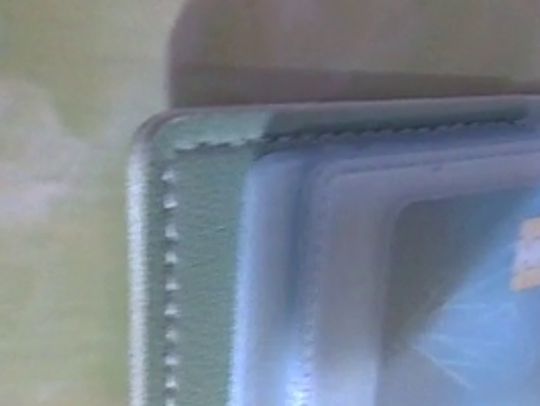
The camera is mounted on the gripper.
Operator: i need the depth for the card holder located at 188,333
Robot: Maybe 9.4 centimeters.
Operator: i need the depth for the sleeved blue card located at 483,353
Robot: Maybe 11.1 centimeters.
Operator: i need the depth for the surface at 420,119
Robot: Maybe 10.3 centimeters.
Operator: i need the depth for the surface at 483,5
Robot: Maybe 10.6 centimeters.
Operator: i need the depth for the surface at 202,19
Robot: Maybe 8.8 centimeters.
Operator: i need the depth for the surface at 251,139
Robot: Maybe 9.0 centimeters.
